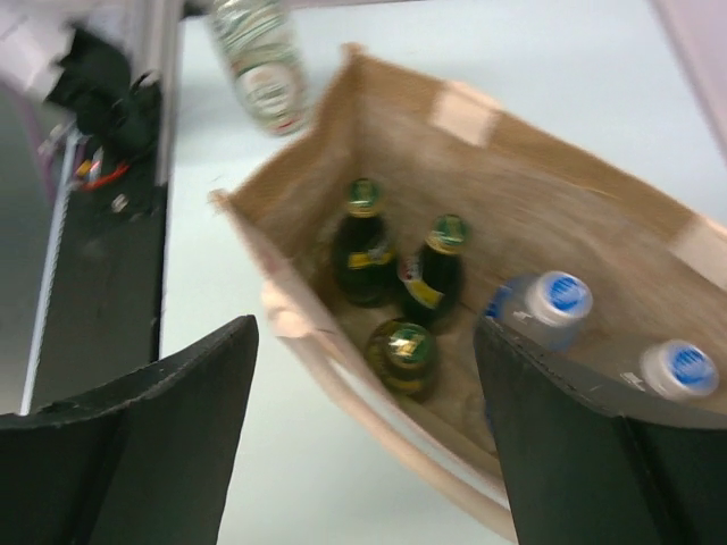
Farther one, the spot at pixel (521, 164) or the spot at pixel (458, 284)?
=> The spot at pixel (458, 284).
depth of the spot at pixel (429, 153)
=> Roughly 316 millimeters.
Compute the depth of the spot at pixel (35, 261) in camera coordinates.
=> Roughly 506 millimeters.
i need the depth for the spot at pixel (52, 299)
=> Roughly 488 millimeters.
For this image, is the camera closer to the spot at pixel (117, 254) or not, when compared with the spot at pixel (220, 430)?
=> No.
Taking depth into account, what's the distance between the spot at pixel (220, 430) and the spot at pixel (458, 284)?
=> Roughly 294 millimeters.
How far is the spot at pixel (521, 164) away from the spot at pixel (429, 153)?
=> Roughly 65 millimeters.
